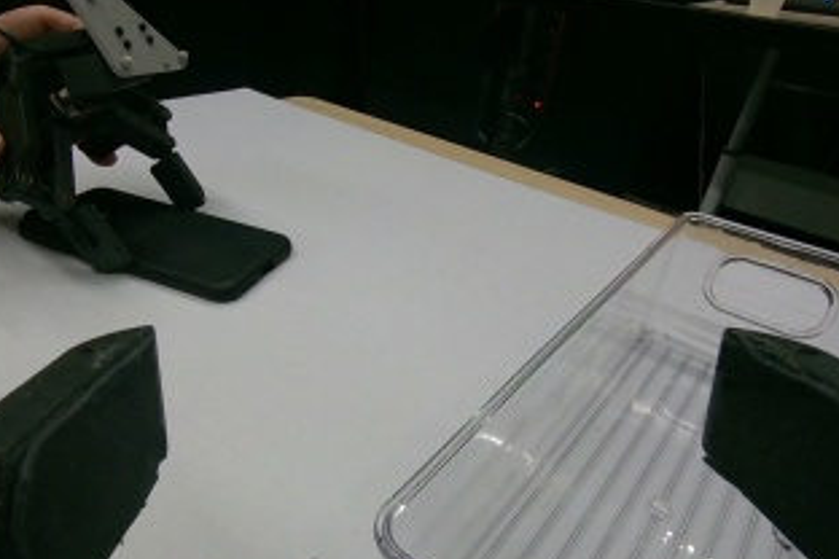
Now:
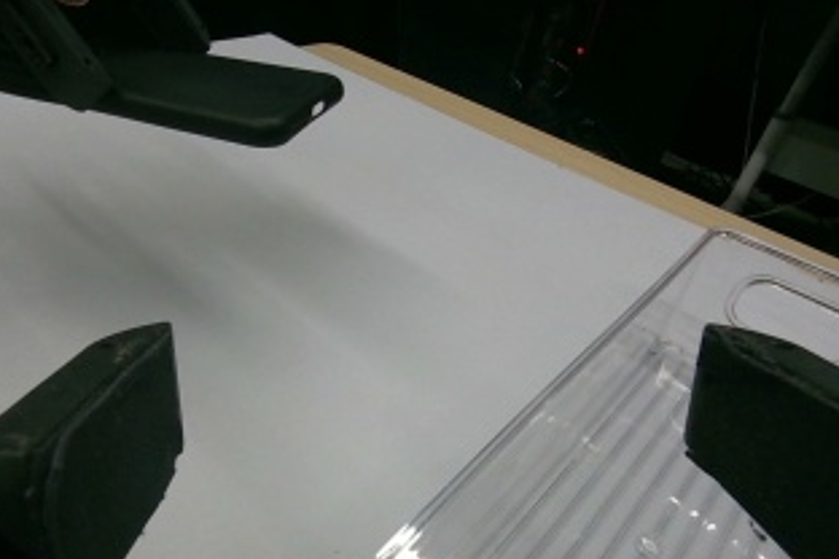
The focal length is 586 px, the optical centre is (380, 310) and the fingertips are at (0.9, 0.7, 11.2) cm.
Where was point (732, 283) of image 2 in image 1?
[708, 263]
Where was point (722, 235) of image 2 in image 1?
[692, 219]
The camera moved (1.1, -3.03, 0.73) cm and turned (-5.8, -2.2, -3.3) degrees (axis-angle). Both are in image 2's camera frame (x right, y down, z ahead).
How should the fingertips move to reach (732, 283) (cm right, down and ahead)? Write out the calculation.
Match in image 1: (708, 263)
Lens distortion: small
Corrected for the turn = (708, 263) rotated by (5.8, 2.2, 3.3) degrees = (746, 221)
Shift in y = 221 − 283 = -62 px
Pixels from centre = 221 − 310 = -89 px
Depth = (focal length × move down − pixels from centre × move ahead) / shift = (586 × (-3.03) − (-89) × 0.73) / (-62) = (-1775.58 − (-64.97)) / (-62) = -1710.61 / (-62) = 27.6 cm
Right of the camera ≈ 16.7 cm
Down from the camera ≈ -1.3 cm
Offset = (right, down, depth) − fingertips = (16.7, -1.3, 27.6) − (0.9, 0.7, 11.2) = (15.8, -2.0, 16.4) cm
Between the fingers? no
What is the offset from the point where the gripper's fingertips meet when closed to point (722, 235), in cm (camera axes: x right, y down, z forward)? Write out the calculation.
Match in image 1: (692, 219)
Lens distortion: small
Corrected for the turn = (692, 219) rotated by (5.8, 2.2, 3.3) degrees = (735, 174)
Shift in y = 174 − 235 = -61 px
Pixels from centre = 174 − 310 = -136 px
Depth = (focal length × move down − pixels from centre × move ahead) / shift = (586 × (-3.03) − (-136) × 0.73) / (-61) = (-1775.58 − (-99.28)) / (-61) = -1676.3 / (-61) = 27.5 cm
Right of the camera ≈ 16.2 cm
Down from the camera ≈ -3.6 cm
Offset = (right, down, depth) − fingertips = (16.2, -3.6, 27.5) − (0.9, 0.7, 11.2) = (15.3, -4.3, 16.3) cm
Between the fingers? no
